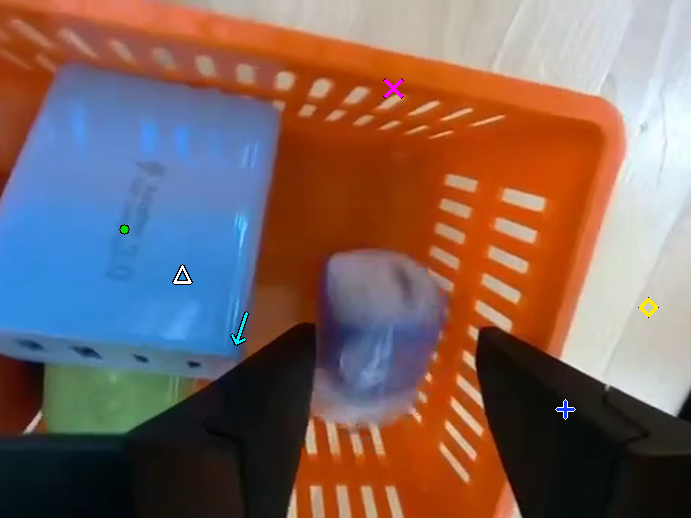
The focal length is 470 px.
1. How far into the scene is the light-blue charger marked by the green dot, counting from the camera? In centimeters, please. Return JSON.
{"estimate_cm": 8.0}
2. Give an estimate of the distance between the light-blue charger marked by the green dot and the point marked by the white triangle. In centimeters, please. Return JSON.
{"estimate_cm": 1.2}
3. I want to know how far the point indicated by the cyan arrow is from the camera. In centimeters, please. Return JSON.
{"estimate_cm": 8.4}
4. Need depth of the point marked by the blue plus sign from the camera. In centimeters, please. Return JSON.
{"estimate_cm": 6.8}
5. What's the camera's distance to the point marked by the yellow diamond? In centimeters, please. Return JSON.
{"estimate_cm": 16.9}
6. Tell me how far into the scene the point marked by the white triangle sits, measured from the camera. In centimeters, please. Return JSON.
{"estimate_cm": 8.1}
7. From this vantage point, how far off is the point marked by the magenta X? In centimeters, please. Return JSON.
{"estimate_cm": 8.1}
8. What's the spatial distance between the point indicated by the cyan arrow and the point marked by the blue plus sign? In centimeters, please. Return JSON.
{"estimate_cm": 5.5}
